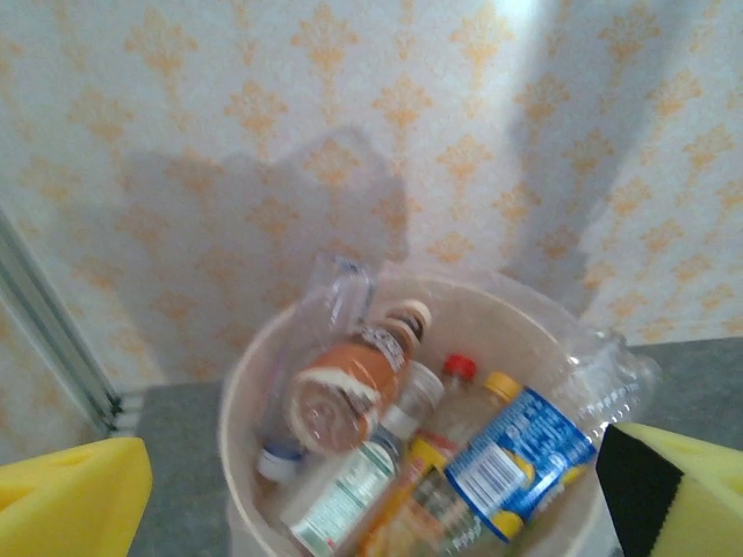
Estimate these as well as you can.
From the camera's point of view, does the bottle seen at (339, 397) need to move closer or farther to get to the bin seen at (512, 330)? farther
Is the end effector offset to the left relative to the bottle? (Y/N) N
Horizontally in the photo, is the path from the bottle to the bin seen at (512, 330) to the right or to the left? right
